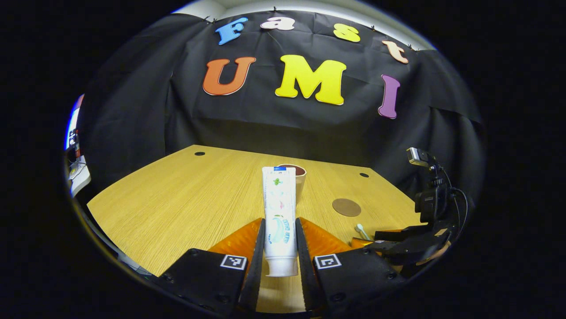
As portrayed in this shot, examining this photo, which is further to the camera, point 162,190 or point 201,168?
point 201,168

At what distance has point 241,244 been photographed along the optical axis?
3.55 inches

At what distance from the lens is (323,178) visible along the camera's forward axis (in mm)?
523

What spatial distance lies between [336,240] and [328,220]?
22.9 centimetres

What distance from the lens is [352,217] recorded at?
307 mm

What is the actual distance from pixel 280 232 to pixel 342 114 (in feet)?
2.175

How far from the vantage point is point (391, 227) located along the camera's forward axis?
0.253m

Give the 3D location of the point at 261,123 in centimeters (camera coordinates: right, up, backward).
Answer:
(-9.4, 21.2, -64.0)

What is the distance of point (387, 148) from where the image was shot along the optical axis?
0.634 m

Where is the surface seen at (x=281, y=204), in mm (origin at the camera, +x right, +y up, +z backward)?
(0, -44, -130)

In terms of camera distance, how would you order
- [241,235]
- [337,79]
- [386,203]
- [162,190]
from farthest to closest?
1. [337,79]
2. [386,203]
3. [162,190]
4. [241,235]

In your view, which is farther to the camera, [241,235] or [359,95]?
[359,95]

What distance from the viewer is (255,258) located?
73 mm

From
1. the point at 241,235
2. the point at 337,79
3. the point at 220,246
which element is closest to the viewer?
the point at 220,246

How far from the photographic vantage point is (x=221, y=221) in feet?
0.819

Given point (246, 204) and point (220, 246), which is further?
point (246, 204)

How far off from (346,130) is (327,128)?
0.347ft

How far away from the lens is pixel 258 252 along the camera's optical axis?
0.082 metres

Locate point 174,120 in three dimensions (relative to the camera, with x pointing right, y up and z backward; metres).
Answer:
(-0.636, 0.288, -0.627)

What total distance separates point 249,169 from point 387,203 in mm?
535

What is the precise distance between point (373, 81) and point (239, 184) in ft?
2.826

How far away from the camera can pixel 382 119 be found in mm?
590

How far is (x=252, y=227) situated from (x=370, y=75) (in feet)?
2.961
